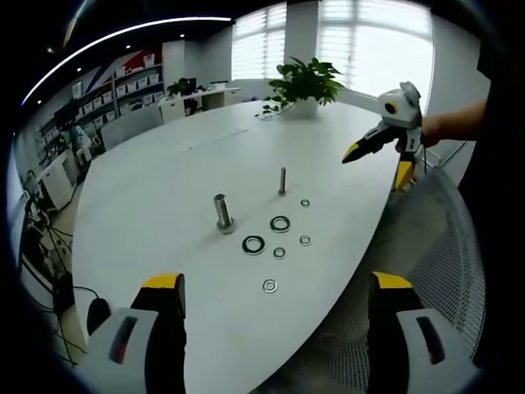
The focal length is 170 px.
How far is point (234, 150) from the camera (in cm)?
52.5
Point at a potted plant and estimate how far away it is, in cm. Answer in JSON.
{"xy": [308, 85], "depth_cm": 75.6}
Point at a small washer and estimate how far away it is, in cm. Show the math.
Pixel: (280, 229)
Edges: (270, 224), (290, 224)
Span in the image = 290 - 270 = 20 px
True span ≈ 3.6 cm
Distance from the camera = focal length × true span / span in the image = 170 × 3.6 / 20 = 30.6 cm
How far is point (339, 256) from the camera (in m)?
0.251
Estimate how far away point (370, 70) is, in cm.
162.9
